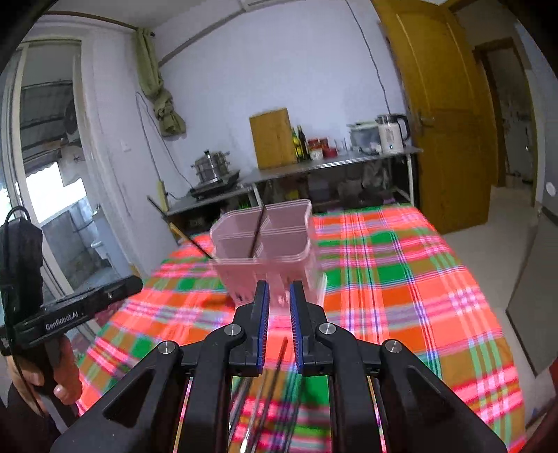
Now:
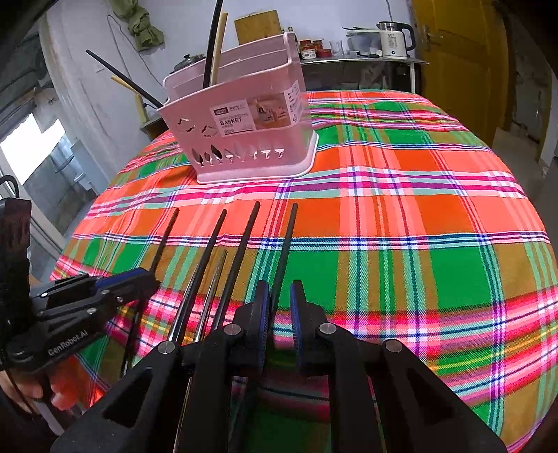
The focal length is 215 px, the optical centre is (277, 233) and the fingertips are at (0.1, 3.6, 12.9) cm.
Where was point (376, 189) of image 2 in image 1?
[363, 328]
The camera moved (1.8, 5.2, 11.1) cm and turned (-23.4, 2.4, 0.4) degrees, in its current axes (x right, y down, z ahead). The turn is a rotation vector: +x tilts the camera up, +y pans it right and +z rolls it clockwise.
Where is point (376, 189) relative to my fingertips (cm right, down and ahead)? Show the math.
Match in image 1: (363, 328)
Lens distortion: too large to triangulate
Depth by eye ≈ 16.6 cm
Right of the camera ≈ 8.4 cm
Down from the camera ≈ -3.8 cm
From the fingertips = (right, down, depth) − fingertips = (8.4, -3.8, 16.6) − (0.1, 3.6, 12.9) = (8.3, -7.4, 3.7) cm
Between the fingers? no
